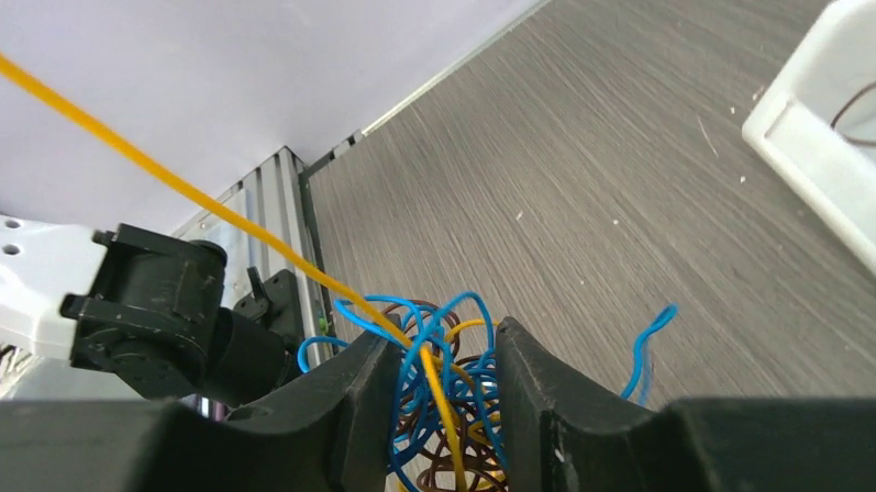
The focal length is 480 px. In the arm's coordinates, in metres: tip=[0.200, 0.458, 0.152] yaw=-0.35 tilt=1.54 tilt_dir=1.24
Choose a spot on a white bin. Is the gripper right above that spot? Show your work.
White bin: at (860, 183)
Where the gripper would land: (568, 446)
Offset right in the picture: about 0.154 m
Offset up in the picture: about 0.073 m
Picture right, in the arm's axes = (cos(yaw), sin(yaw)) = (cos(-0.35), sin(-0.35)) = (0.939, -0.343)
Picture up, in the arm's axes = (-sin(yaw), cos(yaw)) = (0.343, 0.939)
Move = offset right * picture right + offset up * picture up = 0.154 * (0.939, -0.343) + 0.073 * (0.343, 0.939) = (0.170, 0.016) m
Goal = tip + move = (0.200, 0.458) + (0.170, 0.016) = (0.370, 0.474) m
Length of the move = sqrt(0.170^2 + 0.016^2) = 0.171 m
Lined up (within 0.02 m)? 0.171 >= 0.02, so no
